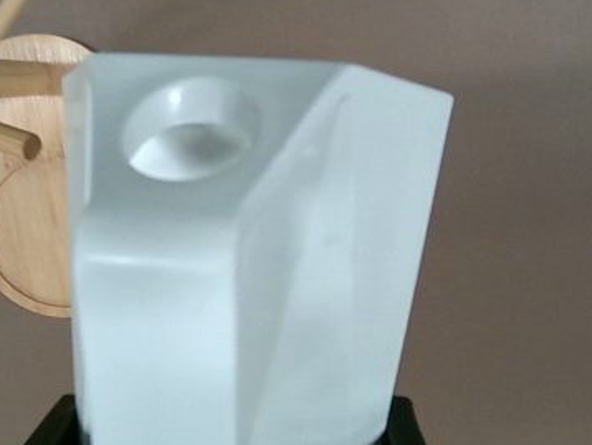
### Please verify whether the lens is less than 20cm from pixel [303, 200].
yes

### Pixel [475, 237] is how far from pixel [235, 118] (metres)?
0.468m

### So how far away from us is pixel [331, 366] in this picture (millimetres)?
120mm

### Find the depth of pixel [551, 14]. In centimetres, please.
50.2cm

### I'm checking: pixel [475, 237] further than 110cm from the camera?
no

